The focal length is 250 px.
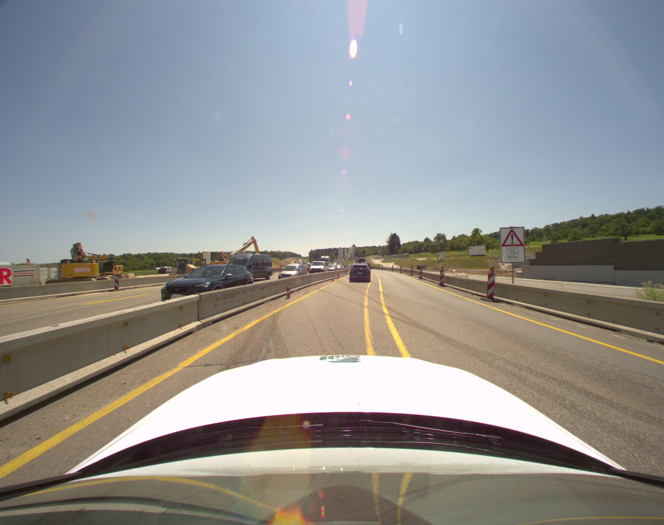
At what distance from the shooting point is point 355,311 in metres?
7.88

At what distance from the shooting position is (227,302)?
7.17m

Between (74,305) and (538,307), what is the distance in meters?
18.5

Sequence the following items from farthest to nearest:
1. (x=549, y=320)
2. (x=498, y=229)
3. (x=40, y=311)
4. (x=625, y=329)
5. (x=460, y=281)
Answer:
(x=460, y=281) → (x=498, y=229) → (x=40, y=311) → (x=549, y=320) → (x=625, y=329)

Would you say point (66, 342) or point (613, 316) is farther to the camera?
point (613, 316)

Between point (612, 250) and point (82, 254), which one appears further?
point (82, 254)

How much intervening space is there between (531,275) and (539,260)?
2.39 m

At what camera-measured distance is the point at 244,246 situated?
4796 cm

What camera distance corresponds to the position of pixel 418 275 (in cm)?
3220

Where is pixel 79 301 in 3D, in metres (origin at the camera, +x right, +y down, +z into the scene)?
(-12.70, 1.98, 12.25)

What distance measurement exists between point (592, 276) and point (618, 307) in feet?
110

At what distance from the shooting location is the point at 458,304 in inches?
366

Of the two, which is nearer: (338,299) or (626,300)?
(626,300)

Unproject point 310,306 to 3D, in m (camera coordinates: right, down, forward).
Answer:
(-0.91, 1.59, 8.75)

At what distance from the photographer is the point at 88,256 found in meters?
35.5

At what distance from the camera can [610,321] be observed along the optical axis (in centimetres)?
593

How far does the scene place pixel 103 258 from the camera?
1487 inches

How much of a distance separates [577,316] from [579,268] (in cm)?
3365

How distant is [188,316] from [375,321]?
14.6ft

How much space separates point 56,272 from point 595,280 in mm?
64250

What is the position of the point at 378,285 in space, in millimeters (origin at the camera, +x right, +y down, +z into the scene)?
(2917, 1707, 17330)

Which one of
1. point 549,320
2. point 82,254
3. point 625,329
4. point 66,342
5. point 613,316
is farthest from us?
point 82,254

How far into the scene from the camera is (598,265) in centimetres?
2886
